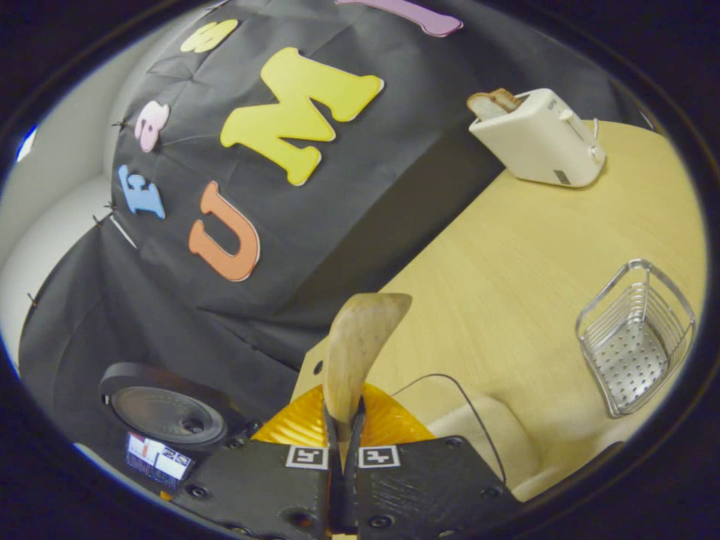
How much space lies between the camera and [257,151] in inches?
20.32

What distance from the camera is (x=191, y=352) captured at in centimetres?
85.2

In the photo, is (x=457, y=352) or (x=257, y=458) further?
(x=457, y=352)

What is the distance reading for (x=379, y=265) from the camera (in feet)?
2.18

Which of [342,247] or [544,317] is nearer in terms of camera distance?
[544,317]

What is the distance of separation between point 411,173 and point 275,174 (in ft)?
1.08

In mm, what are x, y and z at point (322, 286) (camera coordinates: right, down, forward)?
(-111, 53, 733)

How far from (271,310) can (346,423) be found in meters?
0.81

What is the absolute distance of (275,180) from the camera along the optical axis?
566mm

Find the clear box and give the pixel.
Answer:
(486,435)

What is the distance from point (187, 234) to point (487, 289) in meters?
0.92

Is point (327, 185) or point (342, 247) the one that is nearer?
point (327, 185)

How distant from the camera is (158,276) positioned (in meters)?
0.88

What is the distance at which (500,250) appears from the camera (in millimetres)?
369

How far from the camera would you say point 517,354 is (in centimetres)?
22.6

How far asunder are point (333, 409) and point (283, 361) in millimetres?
1093

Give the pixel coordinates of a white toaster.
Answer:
[538, 134]

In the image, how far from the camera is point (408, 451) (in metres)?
0.06

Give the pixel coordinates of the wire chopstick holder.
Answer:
(636, 337)

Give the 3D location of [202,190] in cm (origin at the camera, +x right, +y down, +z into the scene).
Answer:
(-47.7, -29.5, 61.6)

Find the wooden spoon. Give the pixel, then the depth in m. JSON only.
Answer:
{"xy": [358, 344], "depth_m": 0.096}
